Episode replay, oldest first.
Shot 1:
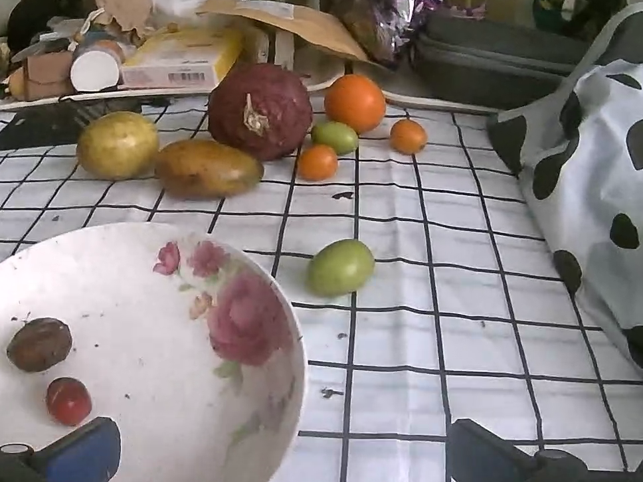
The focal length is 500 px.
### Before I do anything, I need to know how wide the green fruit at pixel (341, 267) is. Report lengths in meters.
0.039 m.

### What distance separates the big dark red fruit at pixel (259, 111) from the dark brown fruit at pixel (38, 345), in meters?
0.215 m.

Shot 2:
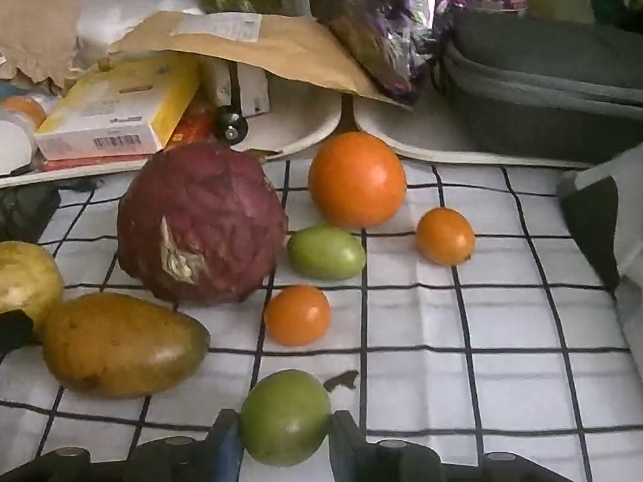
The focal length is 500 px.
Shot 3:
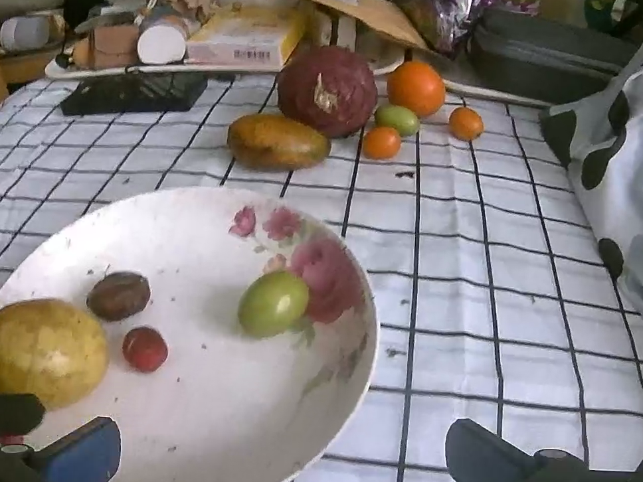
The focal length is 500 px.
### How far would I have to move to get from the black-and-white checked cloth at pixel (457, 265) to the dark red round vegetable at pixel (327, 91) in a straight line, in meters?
0.162 m.

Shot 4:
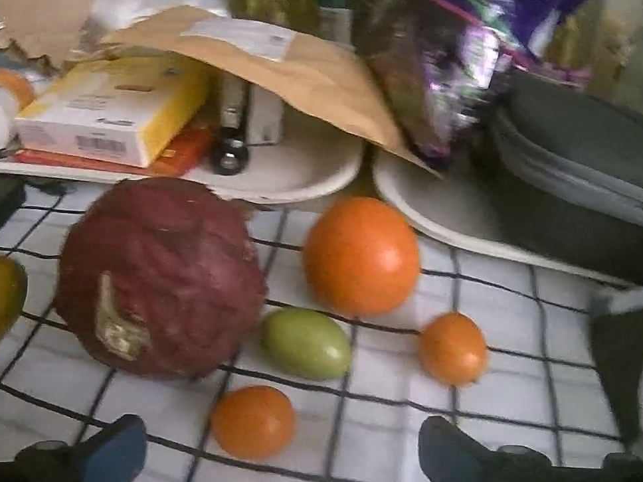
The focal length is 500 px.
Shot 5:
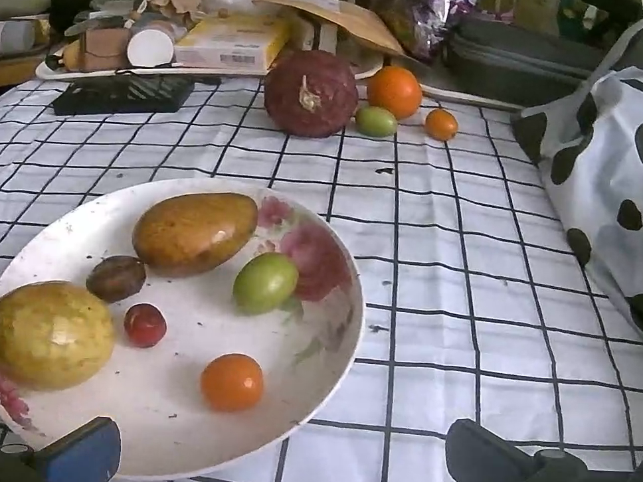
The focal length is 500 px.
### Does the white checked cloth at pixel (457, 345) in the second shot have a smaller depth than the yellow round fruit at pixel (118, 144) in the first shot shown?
Yep.

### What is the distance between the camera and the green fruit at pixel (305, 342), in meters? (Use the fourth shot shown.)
0.186 m.

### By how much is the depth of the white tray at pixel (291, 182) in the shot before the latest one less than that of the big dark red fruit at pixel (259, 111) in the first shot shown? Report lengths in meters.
0.045 m.

